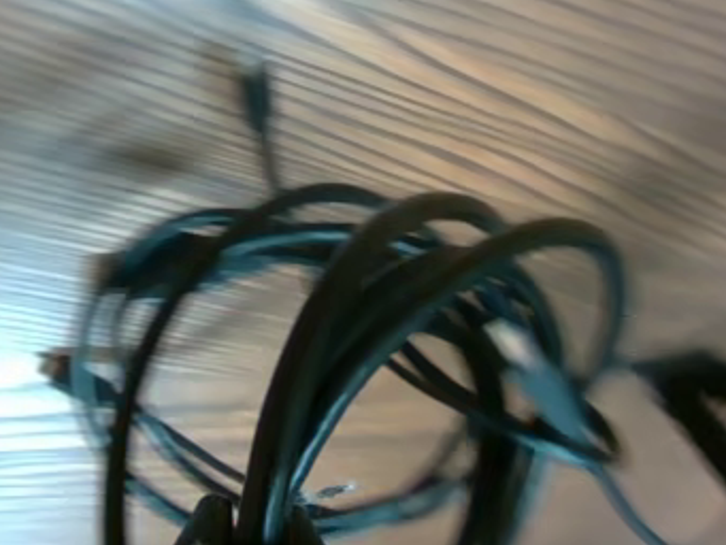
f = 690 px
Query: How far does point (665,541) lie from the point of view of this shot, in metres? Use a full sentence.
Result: From where the picture was taken, point (665,541) is about 0.543 m away.
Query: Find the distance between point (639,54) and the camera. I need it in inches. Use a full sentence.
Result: The camera sees point (639,54) at a depth of 12.5 in.
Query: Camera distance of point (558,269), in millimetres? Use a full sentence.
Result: The camera sees point (558,269) at a depth of 361 mm.
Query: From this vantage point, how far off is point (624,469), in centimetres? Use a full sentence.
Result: Relative to the camera, point (624,469) sits at a depth of 47.3 cm.
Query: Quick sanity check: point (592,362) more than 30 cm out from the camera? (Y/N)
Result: Y
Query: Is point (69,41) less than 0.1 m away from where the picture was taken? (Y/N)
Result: N
